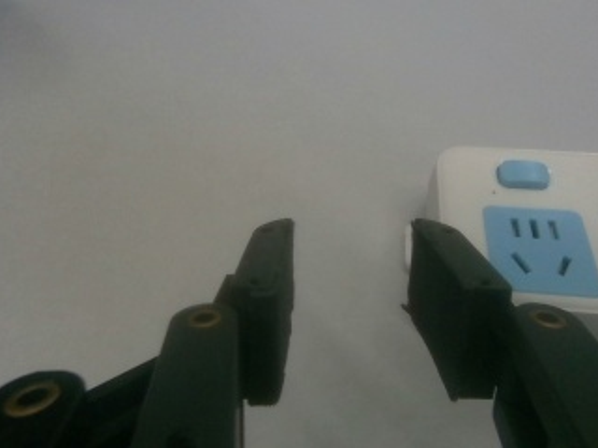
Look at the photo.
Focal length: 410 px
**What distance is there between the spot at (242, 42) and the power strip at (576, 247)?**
Roughly 22.6 centimeters

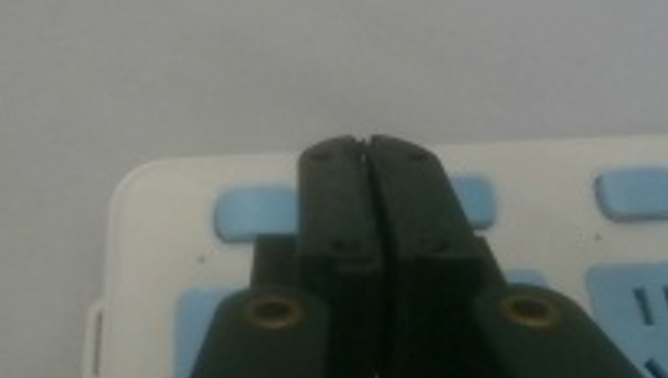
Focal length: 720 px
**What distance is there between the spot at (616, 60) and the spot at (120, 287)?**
Roughly 15.7 centimeters

